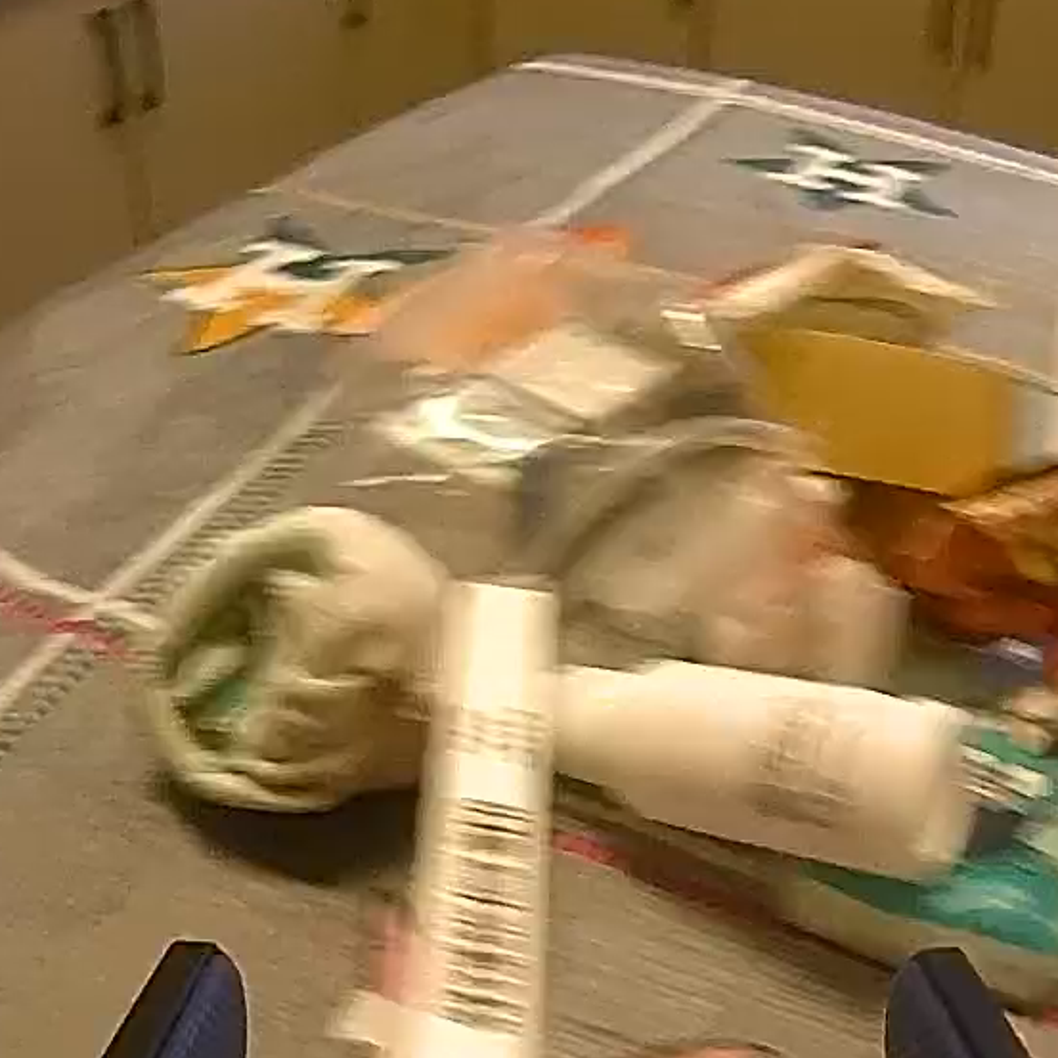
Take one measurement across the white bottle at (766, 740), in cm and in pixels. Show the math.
Physical span: about 2.9 cm
Edges: (748, 844), (779, 675)
Span in pixels = sqrt((779 - 748)^2 + (844 - 675)^2) = 172 px
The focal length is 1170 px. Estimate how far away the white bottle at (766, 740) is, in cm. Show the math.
Distance = focal length * physical span / span in pixels = 1170 * 2.9 / 172 = 19.7 cm
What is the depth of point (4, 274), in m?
1.020
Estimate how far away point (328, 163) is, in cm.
48.8
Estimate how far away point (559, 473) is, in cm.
25.5
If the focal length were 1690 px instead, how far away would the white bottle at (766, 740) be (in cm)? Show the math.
Distance = focal length * physical span / span in pixels = 1690 * 2.9 / 172 = 28.5 cm
